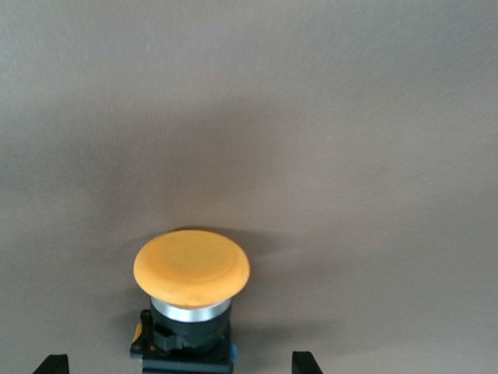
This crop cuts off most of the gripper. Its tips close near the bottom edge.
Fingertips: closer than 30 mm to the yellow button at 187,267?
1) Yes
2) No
2
